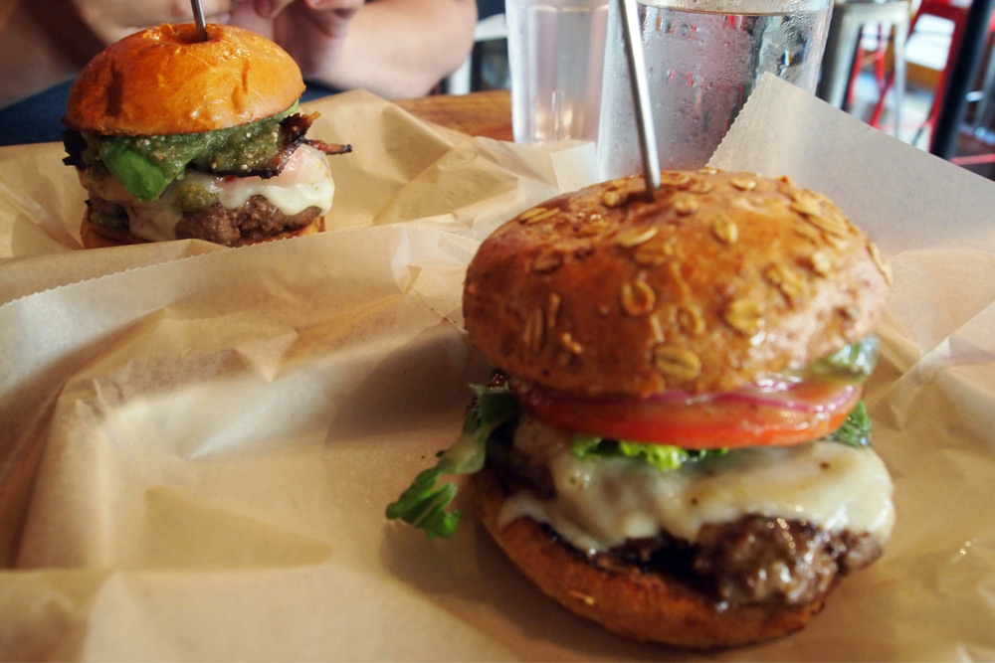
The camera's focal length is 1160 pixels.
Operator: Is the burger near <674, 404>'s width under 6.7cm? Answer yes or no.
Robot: No.
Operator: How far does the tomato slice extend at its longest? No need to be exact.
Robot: 8cm.
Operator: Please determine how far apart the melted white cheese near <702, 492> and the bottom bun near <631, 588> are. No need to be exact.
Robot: 3cm.
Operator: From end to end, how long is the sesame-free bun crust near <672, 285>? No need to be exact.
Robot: 10cm.
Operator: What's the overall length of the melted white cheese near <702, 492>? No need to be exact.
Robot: 10cm.
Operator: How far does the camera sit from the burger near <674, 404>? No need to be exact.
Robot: 28cm.
